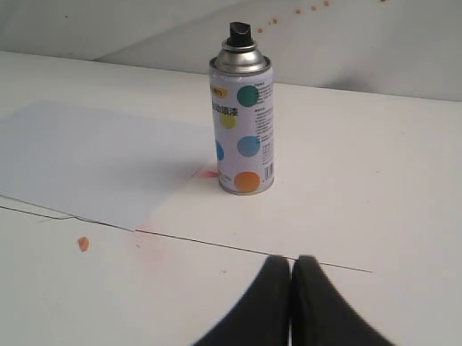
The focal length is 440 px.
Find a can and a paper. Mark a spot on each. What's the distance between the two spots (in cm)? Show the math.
Can: at (241, 125), depth ≈ 41.7 cm
Paper: at (90, 162), depth ≈ 51.4 cm
Difference in the image plane ≈ 18.8 cm
Depth difference = 51.4 − 41.7 = 9.7 cm
Total distance = √(difference in the image plane² + depth difference²) = √(18.8² + 9.7²) = 21.2 cm
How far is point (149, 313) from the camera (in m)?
0.334
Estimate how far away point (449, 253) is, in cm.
39.3
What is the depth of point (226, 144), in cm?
43.2
